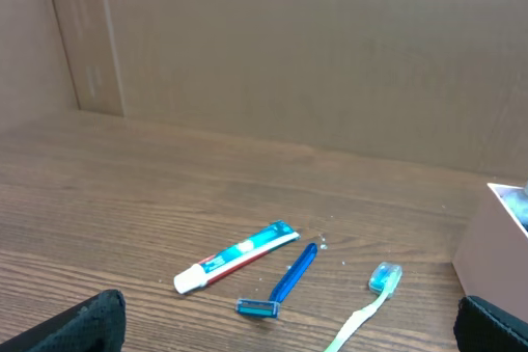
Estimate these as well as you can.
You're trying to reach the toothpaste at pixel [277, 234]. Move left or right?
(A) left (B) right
(A)
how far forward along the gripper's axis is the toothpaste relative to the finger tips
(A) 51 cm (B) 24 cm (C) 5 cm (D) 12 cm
(B)
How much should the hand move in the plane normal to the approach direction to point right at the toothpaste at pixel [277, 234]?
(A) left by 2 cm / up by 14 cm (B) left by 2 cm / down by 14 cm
(B)
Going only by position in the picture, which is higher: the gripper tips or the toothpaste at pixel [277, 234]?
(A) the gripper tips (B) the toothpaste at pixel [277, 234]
(B)
